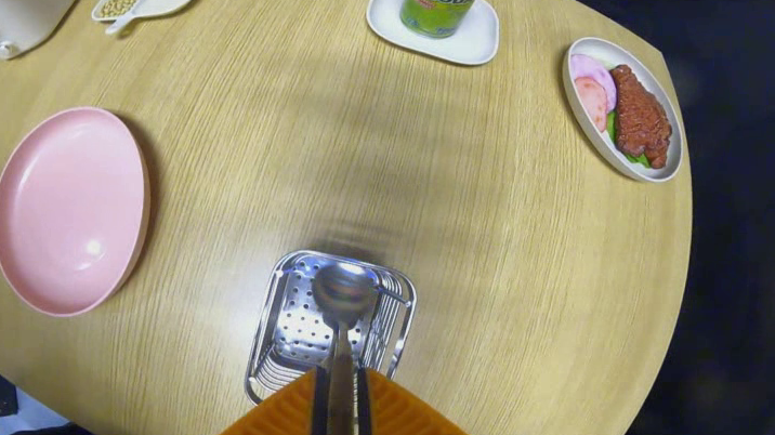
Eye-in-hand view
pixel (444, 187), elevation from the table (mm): 0
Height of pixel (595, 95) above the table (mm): 23
